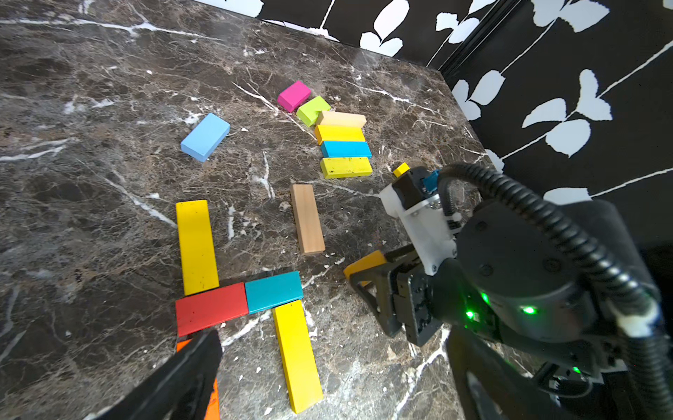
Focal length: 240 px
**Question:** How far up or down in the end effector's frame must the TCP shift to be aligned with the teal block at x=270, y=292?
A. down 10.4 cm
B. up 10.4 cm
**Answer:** A.

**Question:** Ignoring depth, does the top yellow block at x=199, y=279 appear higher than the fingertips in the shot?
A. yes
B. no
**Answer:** A.

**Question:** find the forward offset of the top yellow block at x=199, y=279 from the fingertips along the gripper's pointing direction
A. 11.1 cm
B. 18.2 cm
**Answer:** A.

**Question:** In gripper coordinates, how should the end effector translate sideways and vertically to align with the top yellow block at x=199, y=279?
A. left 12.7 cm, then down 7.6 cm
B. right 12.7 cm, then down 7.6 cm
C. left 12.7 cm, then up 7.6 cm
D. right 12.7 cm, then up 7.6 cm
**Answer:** A.

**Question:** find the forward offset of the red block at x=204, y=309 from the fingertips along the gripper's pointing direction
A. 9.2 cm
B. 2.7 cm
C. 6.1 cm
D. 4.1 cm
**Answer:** A.

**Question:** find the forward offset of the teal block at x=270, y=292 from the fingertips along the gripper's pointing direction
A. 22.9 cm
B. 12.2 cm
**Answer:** B.

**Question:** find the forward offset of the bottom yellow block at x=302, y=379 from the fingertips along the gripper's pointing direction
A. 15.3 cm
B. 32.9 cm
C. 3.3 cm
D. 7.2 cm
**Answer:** D.

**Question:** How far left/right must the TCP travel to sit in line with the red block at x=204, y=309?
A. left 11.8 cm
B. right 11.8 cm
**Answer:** A.

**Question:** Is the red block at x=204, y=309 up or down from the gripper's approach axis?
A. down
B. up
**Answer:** A.

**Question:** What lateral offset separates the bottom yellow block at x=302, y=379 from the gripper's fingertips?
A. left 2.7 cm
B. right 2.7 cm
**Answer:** A.

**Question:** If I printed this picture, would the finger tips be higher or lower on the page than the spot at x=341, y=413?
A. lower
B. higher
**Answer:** B.

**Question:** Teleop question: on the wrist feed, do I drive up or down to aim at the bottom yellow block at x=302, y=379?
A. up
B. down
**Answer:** B.

